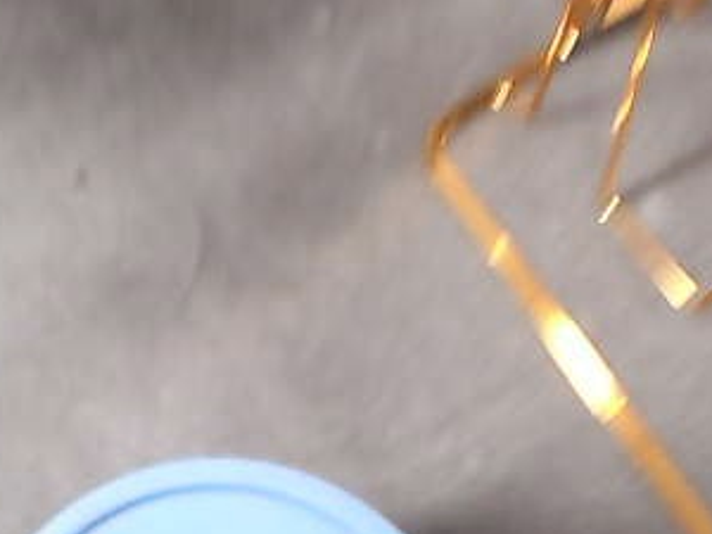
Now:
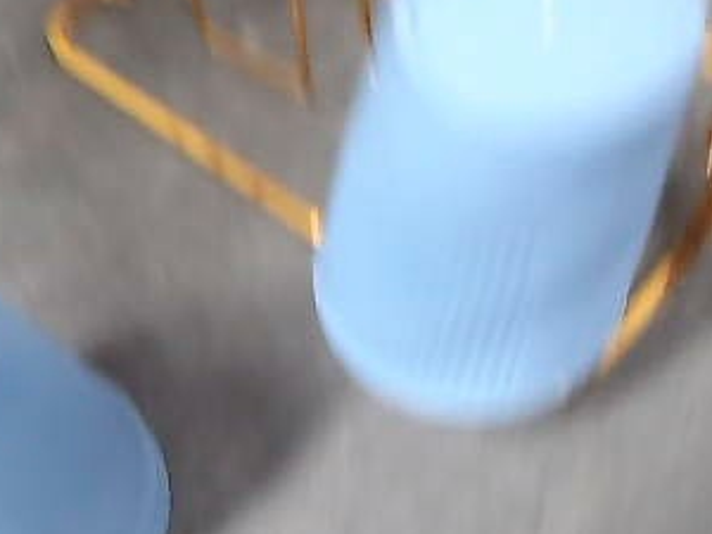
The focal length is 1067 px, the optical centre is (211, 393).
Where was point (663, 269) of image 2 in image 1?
out of view
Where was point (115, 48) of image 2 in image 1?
[498, 175]
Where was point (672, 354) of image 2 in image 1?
out of view
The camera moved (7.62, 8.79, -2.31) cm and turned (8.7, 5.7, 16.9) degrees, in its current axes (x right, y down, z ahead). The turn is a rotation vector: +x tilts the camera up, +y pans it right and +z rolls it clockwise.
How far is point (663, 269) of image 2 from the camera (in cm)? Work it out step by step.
Same point in image 1: out of view, so can't triangulate
Depth ≈ 32.1 cm
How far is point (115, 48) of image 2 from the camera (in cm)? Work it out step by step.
Same point in image 1: (498, 175)
Lens distortion: small
With the camera's turn undone = (498, 175) rotated by (-8.7, -5.7, -16.9) degrees = (334, 285)
Disparity in y = 285 - 48 = 237 px
Pixels from centre = 285 - 393 = -108 px
Depth = (focal length · move down - pixels from centre · move ahead) / disparity = (1067 · 8.79 - (-108) · (-2.31)) / 237 = (9378.93 - 249.48) / 237 = 9129.45 / 237 = 38.5 cm
